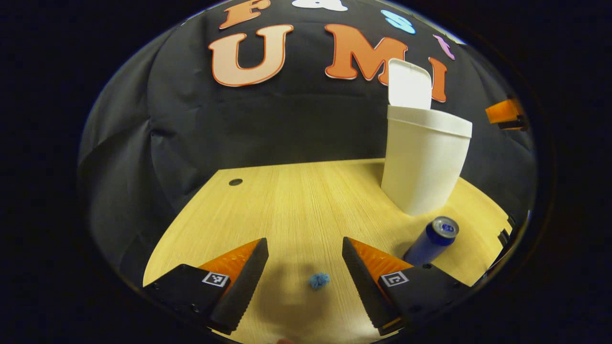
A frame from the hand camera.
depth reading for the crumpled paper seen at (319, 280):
189 mm
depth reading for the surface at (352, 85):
447 mm
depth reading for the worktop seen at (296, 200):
415 mm
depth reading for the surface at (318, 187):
474 mm
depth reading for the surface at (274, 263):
233 mm
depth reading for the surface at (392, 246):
239 mm
